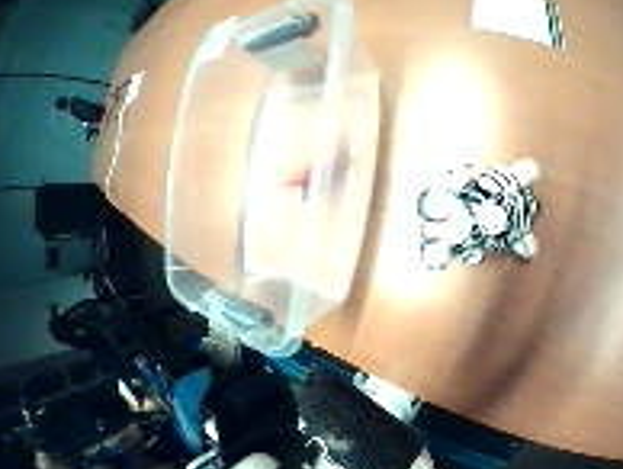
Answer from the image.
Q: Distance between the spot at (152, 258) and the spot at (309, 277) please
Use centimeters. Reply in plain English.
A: The actual distance between the spot at (152, 258) and the spot at (309, 277) is close to 308.7 centimeters.
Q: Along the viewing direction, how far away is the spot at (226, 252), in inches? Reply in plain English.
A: Looking through the camera, the spot at (226, 252) is about 18.9 inches away.
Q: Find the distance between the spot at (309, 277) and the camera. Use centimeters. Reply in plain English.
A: In camera coordinates, the spot at (309, 277) has a depth of 23.5 centimeters.
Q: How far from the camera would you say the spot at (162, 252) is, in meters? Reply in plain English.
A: The spot at (162, 252) is at a depth of 2.471 meters.
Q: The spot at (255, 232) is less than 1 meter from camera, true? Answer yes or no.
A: yes
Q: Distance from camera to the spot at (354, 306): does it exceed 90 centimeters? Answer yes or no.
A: no
